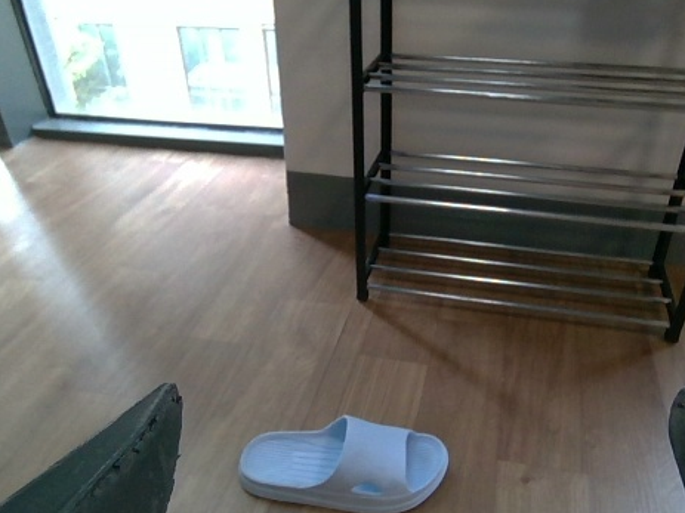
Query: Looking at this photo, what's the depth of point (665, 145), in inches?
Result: I'd estimate 38.7 in.
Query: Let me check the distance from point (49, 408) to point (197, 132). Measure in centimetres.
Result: Around 101.5 cm, point to point.
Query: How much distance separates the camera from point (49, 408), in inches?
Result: Maybe 31.8 in.
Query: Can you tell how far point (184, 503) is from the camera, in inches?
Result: 26.6 in, roughly.
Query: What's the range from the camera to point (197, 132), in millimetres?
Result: It's 1663 mm away.
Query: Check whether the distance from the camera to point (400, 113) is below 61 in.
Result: yes
